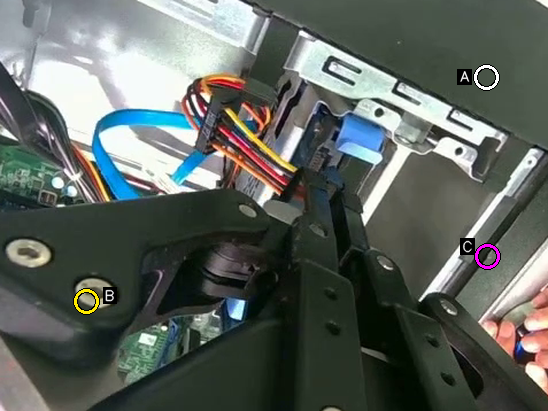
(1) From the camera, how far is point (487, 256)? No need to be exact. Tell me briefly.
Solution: Roughly 7 inches from the viewpoint.
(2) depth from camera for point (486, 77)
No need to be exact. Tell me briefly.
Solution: I'd estimate 6 inches.
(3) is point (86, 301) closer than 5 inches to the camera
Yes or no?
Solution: Yes
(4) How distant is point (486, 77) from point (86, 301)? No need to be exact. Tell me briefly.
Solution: About 5 inches, straight-line.
